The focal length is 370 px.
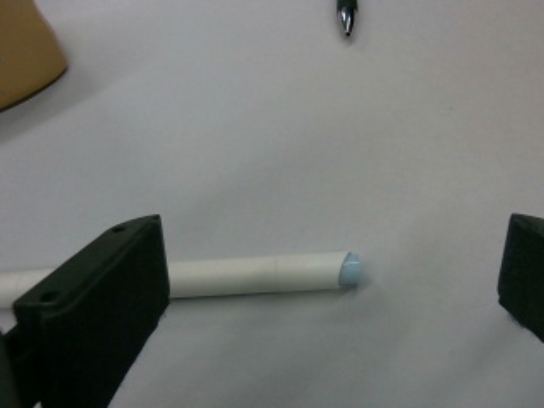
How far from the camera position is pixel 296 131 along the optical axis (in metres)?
0.17

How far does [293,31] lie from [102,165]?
12.3cm

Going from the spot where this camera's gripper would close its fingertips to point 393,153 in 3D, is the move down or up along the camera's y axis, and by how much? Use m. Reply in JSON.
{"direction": "up", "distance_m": 0.029}

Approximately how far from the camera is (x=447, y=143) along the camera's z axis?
156 millimetres

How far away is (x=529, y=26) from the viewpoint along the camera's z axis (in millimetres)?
186

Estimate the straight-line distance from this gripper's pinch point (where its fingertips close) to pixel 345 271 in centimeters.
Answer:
2.0

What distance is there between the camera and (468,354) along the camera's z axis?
0.12 meters

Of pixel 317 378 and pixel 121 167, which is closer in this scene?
pixel 317 378

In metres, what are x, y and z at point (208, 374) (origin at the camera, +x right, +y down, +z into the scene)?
(-0.021, 0.057, 0.124)

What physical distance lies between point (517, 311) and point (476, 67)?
0.458 feet

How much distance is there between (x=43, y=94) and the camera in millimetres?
203

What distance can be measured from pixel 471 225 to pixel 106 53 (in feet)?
0.68

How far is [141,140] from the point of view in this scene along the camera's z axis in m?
0.18

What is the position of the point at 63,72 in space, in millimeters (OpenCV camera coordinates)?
(-111, -71, 207)

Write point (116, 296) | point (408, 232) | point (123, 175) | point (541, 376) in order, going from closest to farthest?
point (116, 296) < point (541, 376) < point (408, 232) < point (123, 175)

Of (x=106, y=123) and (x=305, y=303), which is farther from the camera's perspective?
(x=106, y=123)

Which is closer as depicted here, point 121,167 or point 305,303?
point 305,303

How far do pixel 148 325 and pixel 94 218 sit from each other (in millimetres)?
91

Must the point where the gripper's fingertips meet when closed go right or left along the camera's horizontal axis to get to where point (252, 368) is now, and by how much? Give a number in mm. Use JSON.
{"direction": "left", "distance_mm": 26}

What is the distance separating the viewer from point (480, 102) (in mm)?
165

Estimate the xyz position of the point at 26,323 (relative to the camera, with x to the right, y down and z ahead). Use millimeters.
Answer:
(-38, 19, 60)

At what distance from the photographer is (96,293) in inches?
2.66

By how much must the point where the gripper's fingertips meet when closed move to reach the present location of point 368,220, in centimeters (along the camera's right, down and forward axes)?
(1.9, -0.1, 3.1)

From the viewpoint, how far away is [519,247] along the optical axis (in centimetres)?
8.1

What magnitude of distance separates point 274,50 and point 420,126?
0.09 meters

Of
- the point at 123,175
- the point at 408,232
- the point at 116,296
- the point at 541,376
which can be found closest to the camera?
the point at 116,296
